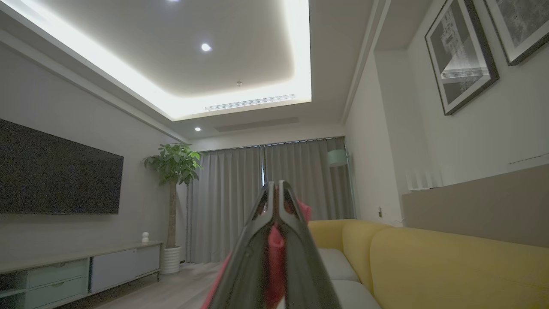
Query: Which one is more distant from the lens: the point at (71, 148) or the point at (153, 258)?
Result: The point at (153, 258)
Query: Camera-to-point at (424, 216) range? No need to be exact. Spell it out.
Result: One hundred twenty-five centimetres
Query: Tell me which of the point at (478, 124) and the point at (359, 114) sits nearer to the lens.
Result: The point at (478, 124)
Query: distance camera the point at (380, 237)
No need to be exact. Spell it out.
Result: One hundred twenty-one centimetres
